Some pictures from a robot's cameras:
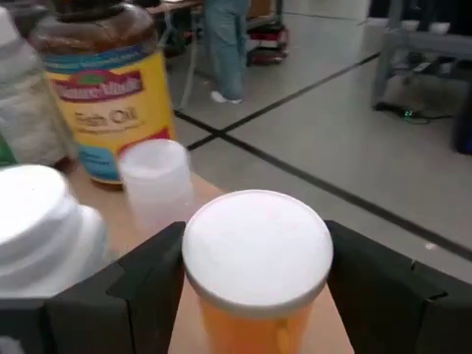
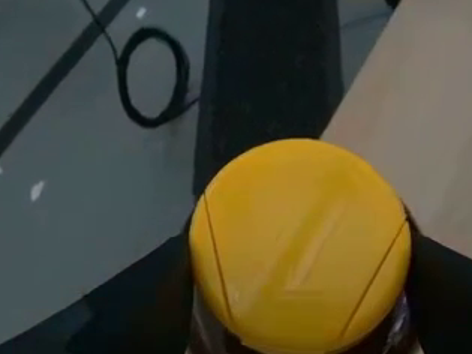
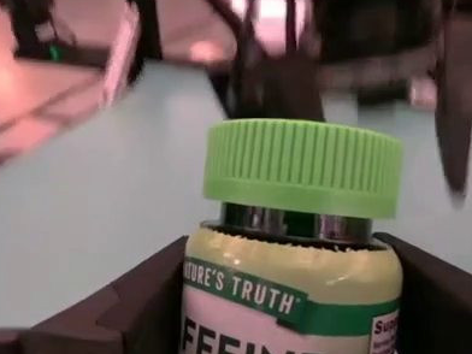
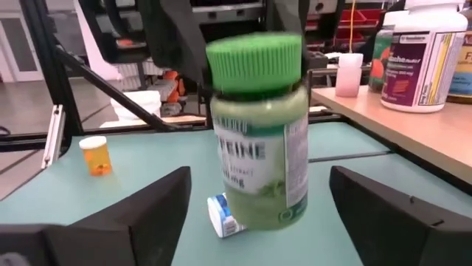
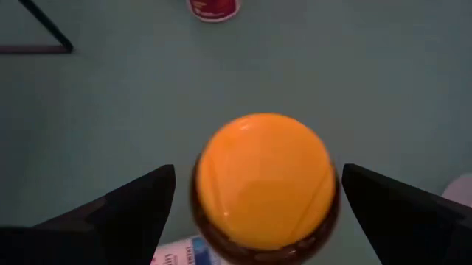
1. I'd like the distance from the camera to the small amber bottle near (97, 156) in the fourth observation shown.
0.45 meters
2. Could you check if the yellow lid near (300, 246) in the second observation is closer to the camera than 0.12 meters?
yes
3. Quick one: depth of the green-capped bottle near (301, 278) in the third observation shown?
0.07 meters
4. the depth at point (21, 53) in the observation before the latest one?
4.36 meters
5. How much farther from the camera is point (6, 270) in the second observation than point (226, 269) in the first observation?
1.32 meters
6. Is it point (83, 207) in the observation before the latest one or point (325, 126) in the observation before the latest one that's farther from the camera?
point (325, 126) in the observation before the latest one
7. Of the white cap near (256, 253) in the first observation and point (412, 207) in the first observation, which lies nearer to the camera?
the white cap near (256, 253) in the first observation
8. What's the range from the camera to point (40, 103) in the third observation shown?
2.48 meters
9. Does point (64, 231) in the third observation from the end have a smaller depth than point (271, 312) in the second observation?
no
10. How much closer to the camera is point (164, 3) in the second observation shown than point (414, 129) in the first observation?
0.42 meters
